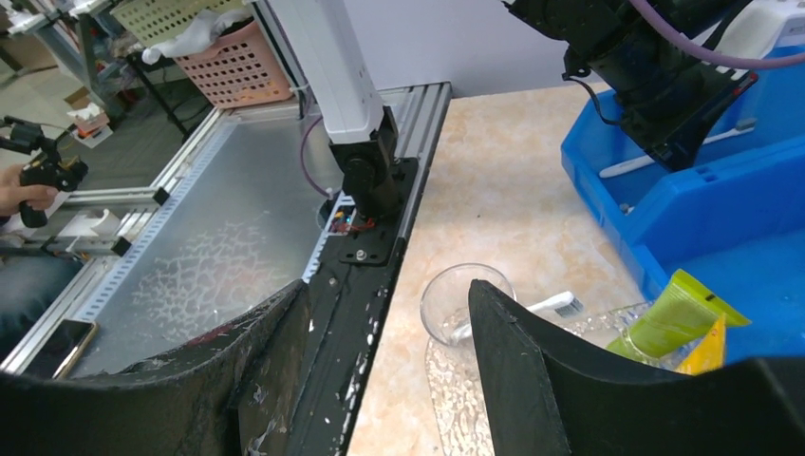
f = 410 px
**Question:** how far the blue bin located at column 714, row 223 from gripper fingers
**Answer:** 36.9 centimeters

